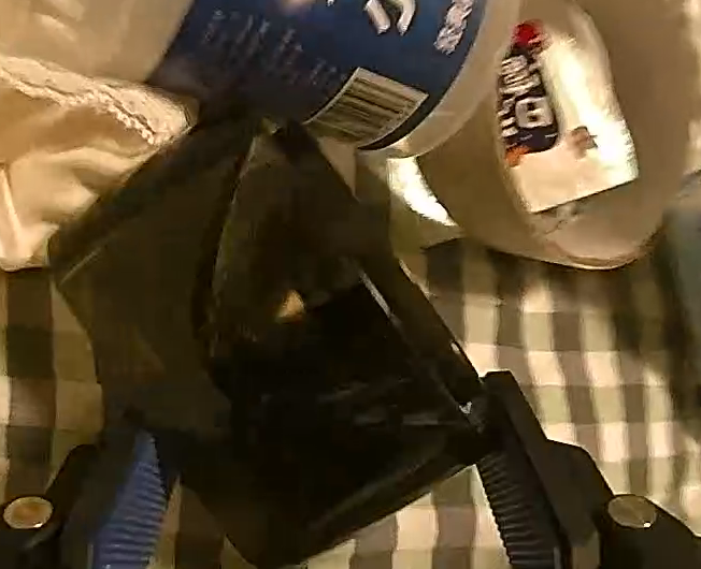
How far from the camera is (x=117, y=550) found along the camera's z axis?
0.257 feet

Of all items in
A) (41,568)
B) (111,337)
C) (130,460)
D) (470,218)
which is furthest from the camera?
(470,218)

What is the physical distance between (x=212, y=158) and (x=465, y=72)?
48 millimetres

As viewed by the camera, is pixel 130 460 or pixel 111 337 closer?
pixel 130 460

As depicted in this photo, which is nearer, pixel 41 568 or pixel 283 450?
pixel 41 568

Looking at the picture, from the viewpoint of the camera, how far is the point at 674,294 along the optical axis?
18.6cm

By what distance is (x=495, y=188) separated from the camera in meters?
0.14

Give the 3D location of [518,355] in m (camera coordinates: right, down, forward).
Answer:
(0.042, 0.018, 0.163)

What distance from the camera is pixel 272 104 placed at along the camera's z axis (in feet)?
0.38

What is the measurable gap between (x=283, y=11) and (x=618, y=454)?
13.9cm

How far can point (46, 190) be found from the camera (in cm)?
12.0

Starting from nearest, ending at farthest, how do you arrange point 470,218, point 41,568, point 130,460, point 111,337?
point 41,568, point 130,460, point 111,337, point 470,218

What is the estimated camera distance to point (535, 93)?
15.7 cm

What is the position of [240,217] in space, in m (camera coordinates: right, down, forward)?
(-0.018, -0.011, 0.106)

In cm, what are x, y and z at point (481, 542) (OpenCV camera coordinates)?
(3.1, 6.1, 14.6)

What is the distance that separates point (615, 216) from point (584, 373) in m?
0.04

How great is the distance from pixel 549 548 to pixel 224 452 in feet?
0.18

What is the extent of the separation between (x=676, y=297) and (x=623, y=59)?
0.07m

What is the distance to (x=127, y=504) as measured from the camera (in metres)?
0.08

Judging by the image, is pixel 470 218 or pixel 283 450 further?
pixel 470 218

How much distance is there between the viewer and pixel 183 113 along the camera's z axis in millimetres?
116

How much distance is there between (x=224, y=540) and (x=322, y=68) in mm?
96

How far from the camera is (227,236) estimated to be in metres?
0.11
